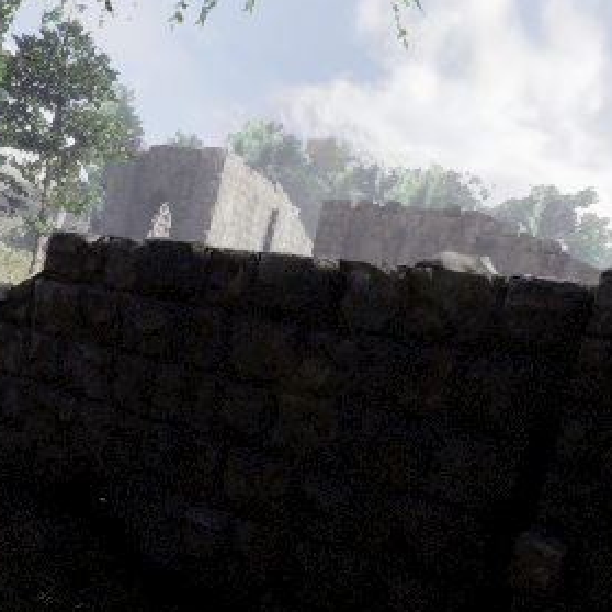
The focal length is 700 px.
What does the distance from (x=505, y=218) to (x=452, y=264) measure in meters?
66.8

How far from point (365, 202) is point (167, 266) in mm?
22908

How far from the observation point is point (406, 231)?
27048 millimetres

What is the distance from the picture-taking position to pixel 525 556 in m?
3.53

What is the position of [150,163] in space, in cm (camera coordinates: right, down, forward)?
(-704, -613, 3270)

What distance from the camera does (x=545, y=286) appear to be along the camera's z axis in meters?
4.20

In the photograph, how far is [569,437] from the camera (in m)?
3.62

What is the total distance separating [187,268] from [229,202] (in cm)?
2616

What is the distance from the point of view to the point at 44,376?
20.3ft

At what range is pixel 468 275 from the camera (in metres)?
4.45

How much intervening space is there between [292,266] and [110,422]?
205cm

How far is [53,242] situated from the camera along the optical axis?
6.40 meters

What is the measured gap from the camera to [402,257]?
26.9 meters

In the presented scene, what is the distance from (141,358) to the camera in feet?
18.5

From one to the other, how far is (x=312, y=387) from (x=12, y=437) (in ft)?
10.6

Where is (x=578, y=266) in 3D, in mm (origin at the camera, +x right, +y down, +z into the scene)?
(8568, -1051, 23859)

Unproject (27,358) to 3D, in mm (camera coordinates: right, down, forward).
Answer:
(-2586, 487, 6347)

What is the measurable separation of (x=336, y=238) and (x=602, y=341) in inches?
967
